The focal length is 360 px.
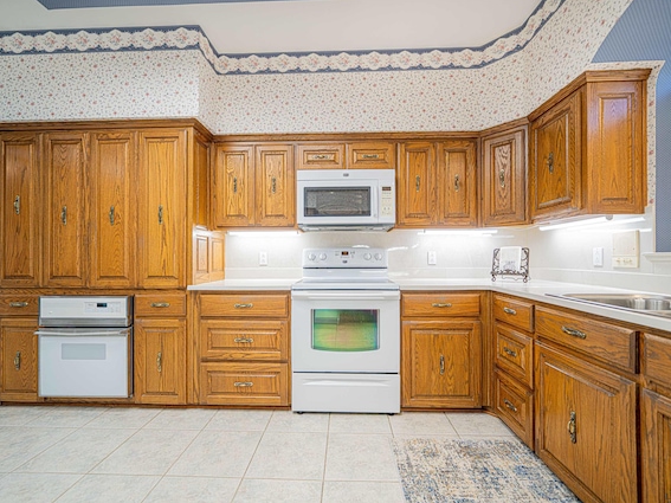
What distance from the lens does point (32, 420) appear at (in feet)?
8.20

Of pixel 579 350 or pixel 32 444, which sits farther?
pixel 32 444

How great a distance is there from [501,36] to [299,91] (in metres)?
1.64

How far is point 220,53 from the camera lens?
9.91ft

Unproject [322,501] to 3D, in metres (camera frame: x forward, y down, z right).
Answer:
(1.67, 1.15, -0.06)

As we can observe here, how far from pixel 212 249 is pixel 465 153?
88.2 inches

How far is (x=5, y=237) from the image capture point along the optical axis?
272 centimetres

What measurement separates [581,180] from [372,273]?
5.36ft

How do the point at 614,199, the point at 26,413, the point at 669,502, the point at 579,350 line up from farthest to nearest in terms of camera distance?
the point at 26,413 > the point at 614,199 > the point at 579,350 > the point at 669,502

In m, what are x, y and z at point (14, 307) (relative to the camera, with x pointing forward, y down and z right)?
(2.70, 0.41, -2.37)

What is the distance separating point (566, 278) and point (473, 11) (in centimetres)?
200

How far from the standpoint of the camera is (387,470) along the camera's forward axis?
188 cm

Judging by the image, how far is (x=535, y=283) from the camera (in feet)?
8.66

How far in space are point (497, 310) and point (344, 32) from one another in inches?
91.5

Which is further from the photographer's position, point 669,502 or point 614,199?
point 614,199

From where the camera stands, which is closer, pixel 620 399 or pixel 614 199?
pixel 620 399

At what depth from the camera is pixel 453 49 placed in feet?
9.61

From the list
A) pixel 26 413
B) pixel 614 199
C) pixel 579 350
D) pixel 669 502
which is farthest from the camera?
pixel 26 413

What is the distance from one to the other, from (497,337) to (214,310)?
2006mm

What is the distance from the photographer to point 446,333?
2.57m

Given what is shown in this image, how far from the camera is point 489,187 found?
2.85 meters

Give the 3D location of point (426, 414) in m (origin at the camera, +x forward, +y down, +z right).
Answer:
(2.54, 1.15, 0.65)

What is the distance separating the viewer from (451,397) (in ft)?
8.39
